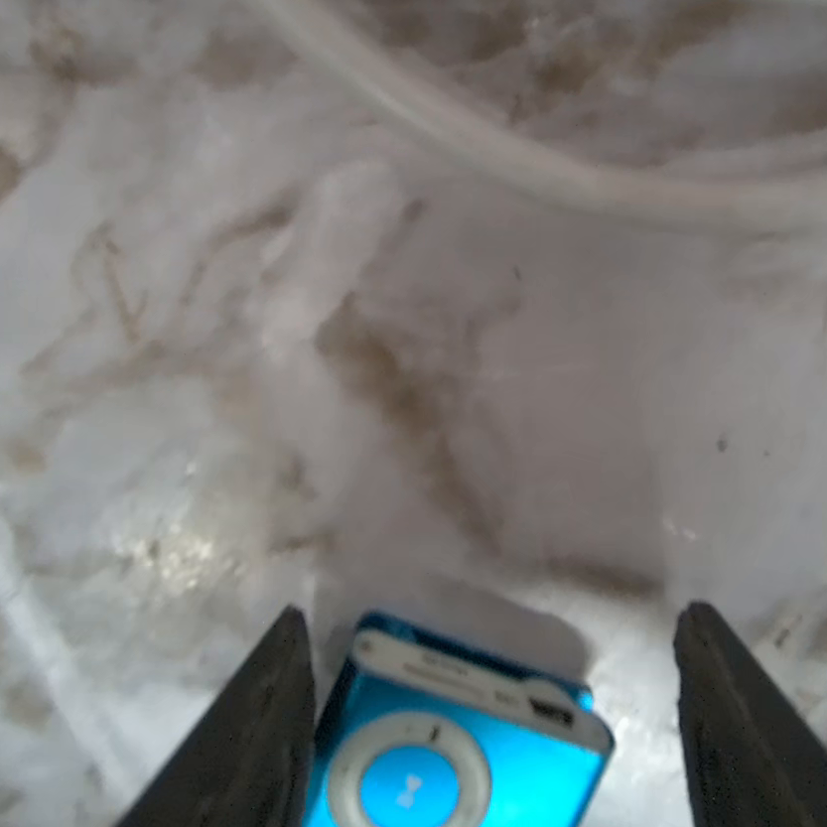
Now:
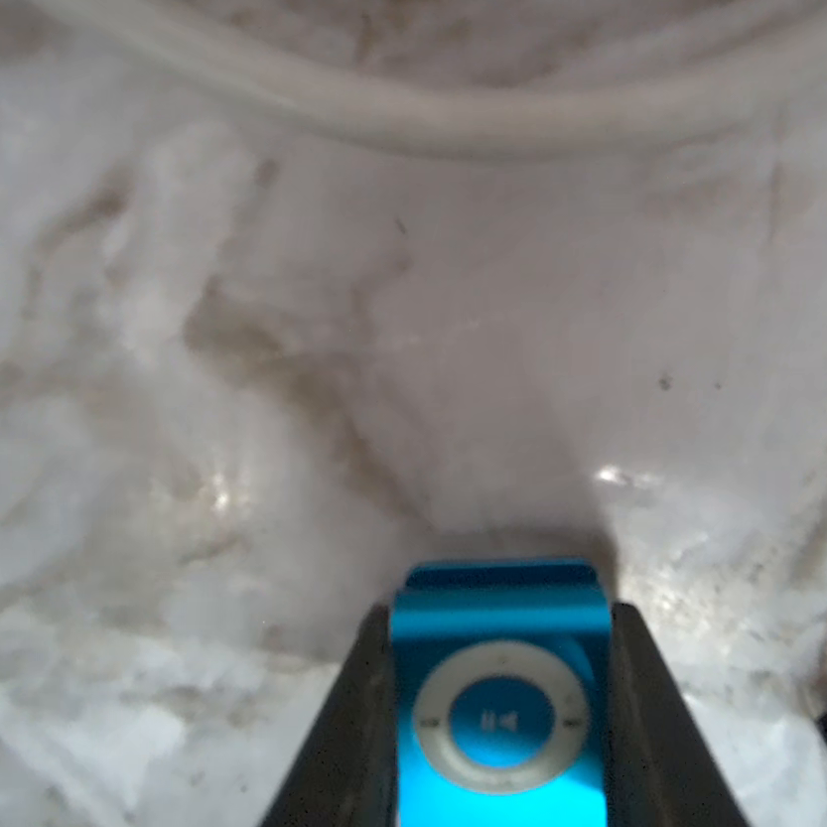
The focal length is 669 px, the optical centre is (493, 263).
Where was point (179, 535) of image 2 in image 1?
[270, 525]
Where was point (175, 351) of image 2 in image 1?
[304, 353]
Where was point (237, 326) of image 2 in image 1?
[363, 338]
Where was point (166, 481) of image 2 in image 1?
[269, 470]
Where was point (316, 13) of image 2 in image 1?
[481, 88]
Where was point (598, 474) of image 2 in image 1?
[654, 521]
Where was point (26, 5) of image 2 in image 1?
[249, 46]
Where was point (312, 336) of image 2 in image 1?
[424, 357]
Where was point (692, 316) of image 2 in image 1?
[750, 389]
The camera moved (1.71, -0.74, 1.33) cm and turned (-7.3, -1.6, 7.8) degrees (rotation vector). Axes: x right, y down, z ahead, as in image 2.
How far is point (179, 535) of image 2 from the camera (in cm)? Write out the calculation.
In image 1: (270, 525)
Lens distortion: small, but non-square pixels can throw off triangulation
Depth by eye: about 9.3 cm
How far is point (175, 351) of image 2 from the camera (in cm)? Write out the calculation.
In image 1: (304, 353)
Lens distortion: small
Corrected for the turn = (304, 353) rotated by (7.3, 1.6, -7.8) degrees = (334, 290)
Disparity in x = 334 - 175 = 159 px
Pixels from centre = 334 - 493 = -159 px
Depth = (focal length * move right - pixels from centre * move ahead) / disparity = (669 * 1.71 - (-159) * 1.33) / 159 = (1143.99 - (-211.47)) / 159 = 1355.46 / 159 = 8.5 cm
